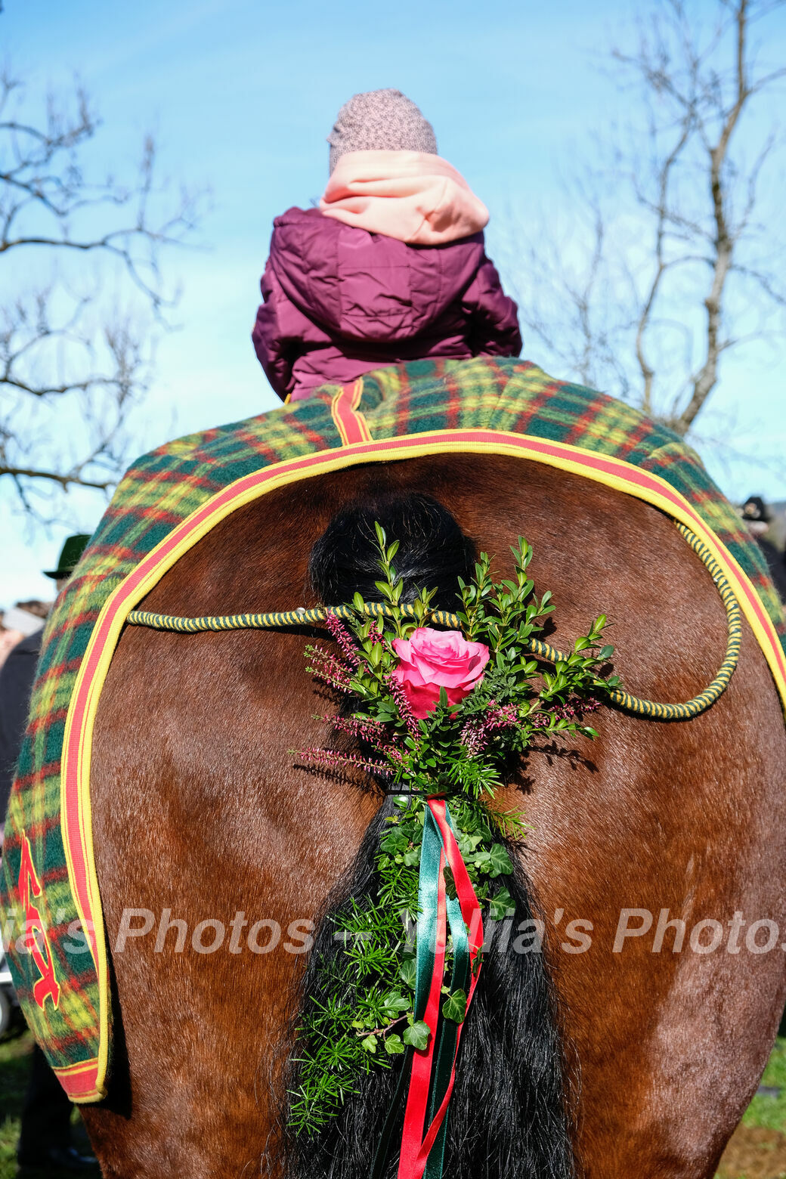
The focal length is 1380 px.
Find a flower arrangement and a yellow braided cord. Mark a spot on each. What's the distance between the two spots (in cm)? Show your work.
Flower arrangement: at (435, 817), depth ~ 129.5 cm
Yellow braided cord: at (533, 646), depth ~ 133.3 cm
Gap in the image plane ~ 18.6 cm
Depth gap = 133.3 - 129.5 = 3.8 cm
Straight-line distance = sqrt(gap in the image plane**2 + depth gap**2) = sqrt(18.6**2 + 3.8**2) = 19.0 cm
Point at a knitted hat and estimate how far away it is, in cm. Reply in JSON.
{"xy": [379, 125], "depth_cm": 194.4}
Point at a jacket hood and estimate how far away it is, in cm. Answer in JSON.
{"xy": [369, 276], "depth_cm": 178.5}
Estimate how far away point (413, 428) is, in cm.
152.1
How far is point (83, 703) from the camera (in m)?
1.433
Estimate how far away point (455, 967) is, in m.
1.294
